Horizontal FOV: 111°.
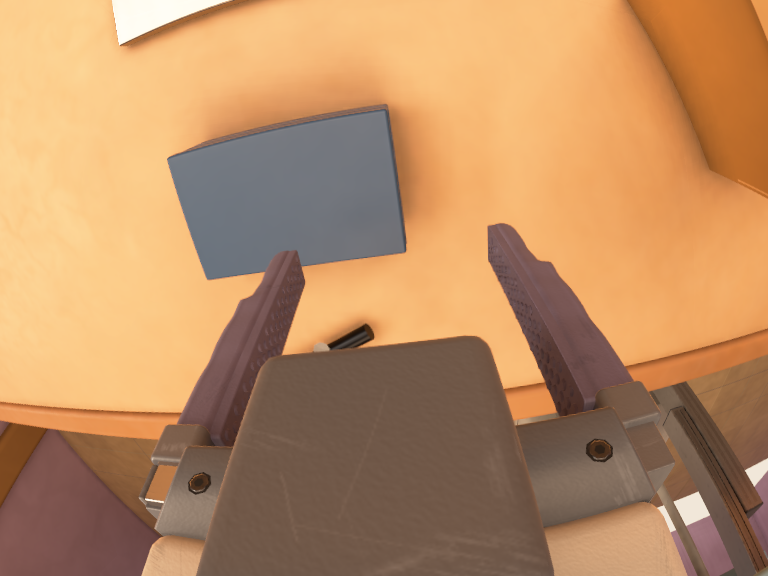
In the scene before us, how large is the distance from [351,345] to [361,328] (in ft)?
0.058

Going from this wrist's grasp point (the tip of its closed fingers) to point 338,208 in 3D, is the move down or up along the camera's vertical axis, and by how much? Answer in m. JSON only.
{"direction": "up", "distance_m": 0.033}

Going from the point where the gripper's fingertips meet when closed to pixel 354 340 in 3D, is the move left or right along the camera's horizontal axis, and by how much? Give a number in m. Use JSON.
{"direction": "left", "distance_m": 0.030}

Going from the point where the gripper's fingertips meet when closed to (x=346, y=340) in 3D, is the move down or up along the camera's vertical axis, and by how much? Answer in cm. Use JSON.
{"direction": "down", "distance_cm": 6.0}

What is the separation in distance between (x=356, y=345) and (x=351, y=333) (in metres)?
0.011

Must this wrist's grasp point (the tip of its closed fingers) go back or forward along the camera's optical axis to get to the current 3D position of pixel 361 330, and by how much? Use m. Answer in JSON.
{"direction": "forward", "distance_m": 0.169}

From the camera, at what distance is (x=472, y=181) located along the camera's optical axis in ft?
0.926

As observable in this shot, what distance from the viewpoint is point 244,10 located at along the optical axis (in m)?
0.216

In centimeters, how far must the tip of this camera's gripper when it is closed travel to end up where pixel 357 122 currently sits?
8.8

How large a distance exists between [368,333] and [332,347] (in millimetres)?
36

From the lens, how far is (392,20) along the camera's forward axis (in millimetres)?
223

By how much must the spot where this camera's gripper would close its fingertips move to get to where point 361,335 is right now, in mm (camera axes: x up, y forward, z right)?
(-55, 168, -23)

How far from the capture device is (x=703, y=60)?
174 millimetres

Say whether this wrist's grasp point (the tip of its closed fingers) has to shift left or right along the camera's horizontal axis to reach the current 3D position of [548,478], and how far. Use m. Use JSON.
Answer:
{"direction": "right", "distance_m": 0.021}

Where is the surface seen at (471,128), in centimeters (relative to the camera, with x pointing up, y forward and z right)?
(11.4, 26.2, 6.2)

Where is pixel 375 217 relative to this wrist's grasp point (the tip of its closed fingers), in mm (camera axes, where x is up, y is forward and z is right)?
(28, 67, -9)

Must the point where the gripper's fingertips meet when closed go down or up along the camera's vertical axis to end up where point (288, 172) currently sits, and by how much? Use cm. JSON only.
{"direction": "up", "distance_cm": 5.3}

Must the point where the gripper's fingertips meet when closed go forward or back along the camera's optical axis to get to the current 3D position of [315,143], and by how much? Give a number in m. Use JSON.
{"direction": "forward", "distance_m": 0.043}

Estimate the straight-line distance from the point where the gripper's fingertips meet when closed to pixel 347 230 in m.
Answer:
0.078

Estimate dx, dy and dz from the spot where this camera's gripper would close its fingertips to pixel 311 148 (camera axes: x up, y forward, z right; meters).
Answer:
(0.065, 0.045, -0.045)
